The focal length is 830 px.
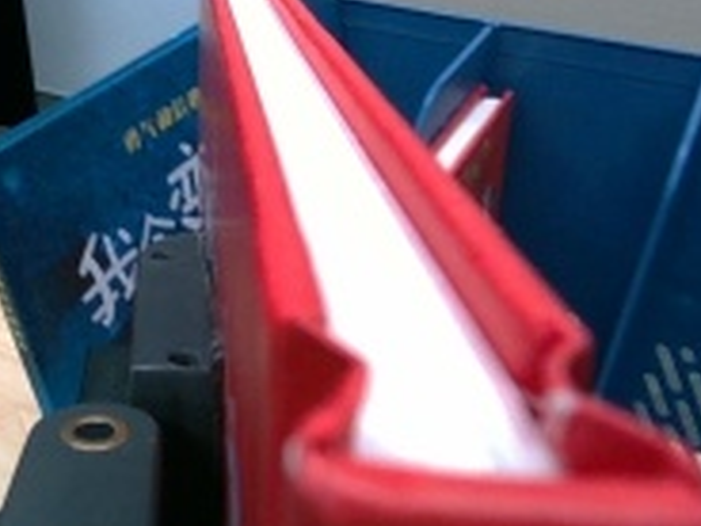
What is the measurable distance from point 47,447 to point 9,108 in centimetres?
176.7

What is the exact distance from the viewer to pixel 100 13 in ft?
5.87

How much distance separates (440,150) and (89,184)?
0.14 metres

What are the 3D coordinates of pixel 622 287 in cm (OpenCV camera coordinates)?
(12.0, 1.1, 40.6)

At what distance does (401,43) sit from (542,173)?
8.5 centimetres

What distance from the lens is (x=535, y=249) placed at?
0.41 meters

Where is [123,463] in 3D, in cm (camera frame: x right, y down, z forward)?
(-2.0, 1.8, 7.1)

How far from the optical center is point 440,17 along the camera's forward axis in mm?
371

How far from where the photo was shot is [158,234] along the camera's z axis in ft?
0.97

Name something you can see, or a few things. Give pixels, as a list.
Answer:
- red book [367, 344]

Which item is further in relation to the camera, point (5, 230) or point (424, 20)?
point (424, 20)

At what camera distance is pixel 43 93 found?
6.574ft

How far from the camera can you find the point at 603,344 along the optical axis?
0.43 m

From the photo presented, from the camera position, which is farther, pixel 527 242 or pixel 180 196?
pixel 527 242

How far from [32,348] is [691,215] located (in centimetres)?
27.3

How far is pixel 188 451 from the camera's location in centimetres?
8.9

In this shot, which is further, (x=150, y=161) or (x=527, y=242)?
(x=527, y=242)

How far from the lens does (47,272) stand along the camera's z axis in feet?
0.82
